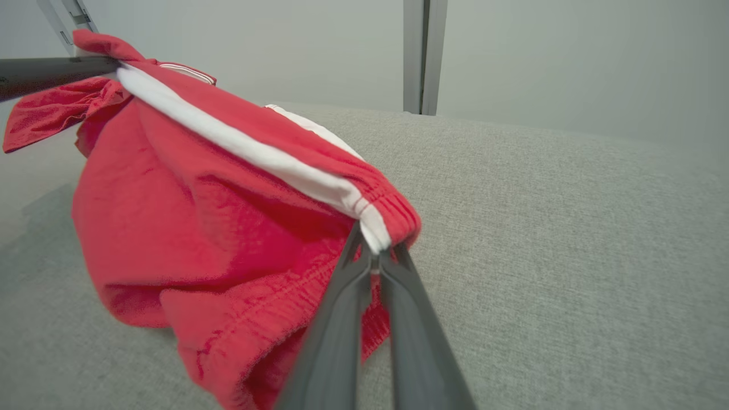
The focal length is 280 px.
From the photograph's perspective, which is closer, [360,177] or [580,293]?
[360,177]

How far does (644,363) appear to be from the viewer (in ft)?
0.39

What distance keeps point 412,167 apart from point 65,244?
280 mm

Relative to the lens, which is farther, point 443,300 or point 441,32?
point 441,32

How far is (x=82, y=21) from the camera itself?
0.77 m

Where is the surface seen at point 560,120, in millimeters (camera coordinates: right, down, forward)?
(386, -163, 542)

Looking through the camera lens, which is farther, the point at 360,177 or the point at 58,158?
the point at 58,158

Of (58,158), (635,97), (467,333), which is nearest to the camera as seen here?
(467,333)

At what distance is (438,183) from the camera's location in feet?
0.72

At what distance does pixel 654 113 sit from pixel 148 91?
725 millimetres

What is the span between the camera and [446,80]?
57.4 centimetres

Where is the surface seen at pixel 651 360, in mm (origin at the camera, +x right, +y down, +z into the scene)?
(130, 71, 119)

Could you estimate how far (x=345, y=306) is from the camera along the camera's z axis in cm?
6.7

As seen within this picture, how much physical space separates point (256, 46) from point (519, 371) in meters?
0.79

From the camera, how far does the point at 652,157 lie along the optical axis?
0.786 feet

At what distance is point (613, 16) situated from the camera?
1.378 ft

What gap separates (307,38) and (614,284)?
67.8 cm

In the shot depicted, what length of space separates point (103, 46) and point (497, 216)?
306 mm

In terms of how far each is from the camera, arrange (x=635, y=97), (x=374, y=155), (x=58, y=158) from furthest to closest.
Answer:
(x=635, y=97), (x=58, y=158), (x=374, y=155)

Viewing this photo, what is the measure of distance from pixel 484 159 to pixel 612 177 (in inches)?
3.86

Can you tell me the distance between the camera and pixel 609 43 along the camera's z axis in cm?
44.3

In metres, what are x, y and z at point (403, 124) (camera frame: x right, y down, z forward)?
(0.045, -0.089, 0.317)

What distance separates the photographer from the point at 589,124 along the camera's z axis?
0.53m
